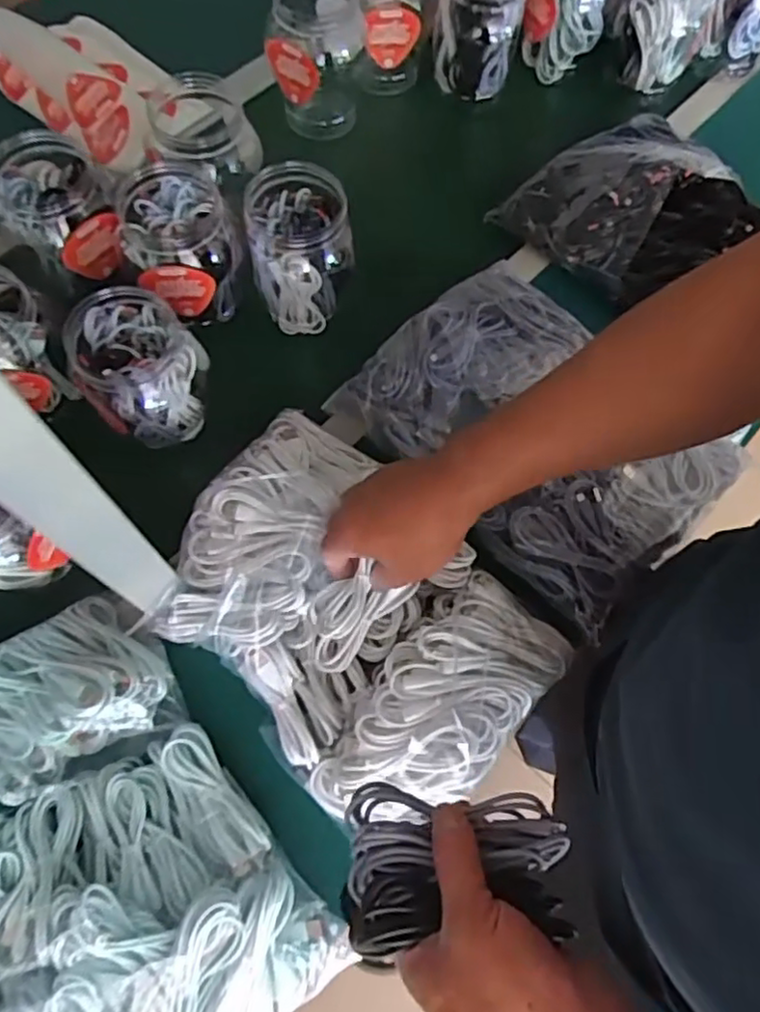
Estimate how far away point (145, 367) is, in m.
0.567
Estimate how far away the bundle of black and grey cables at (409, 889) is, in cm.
35.5
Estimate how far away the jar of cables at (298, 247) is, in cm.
67.9
